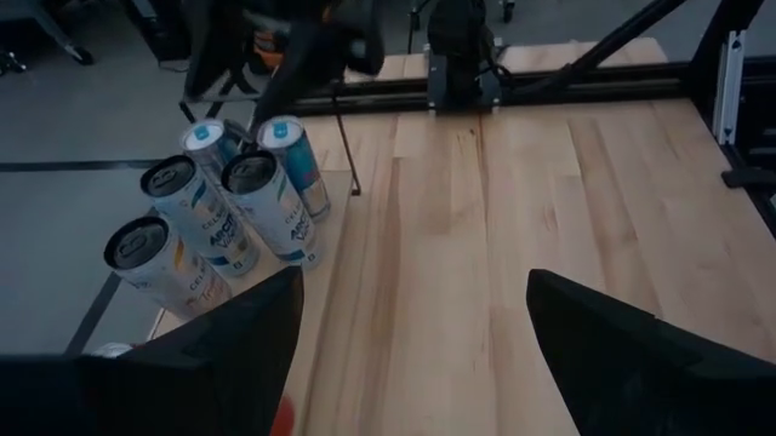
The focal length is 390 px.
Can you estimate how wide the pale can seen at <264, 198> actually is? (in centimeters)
5
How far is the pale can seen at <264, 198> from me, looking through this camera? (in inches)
14
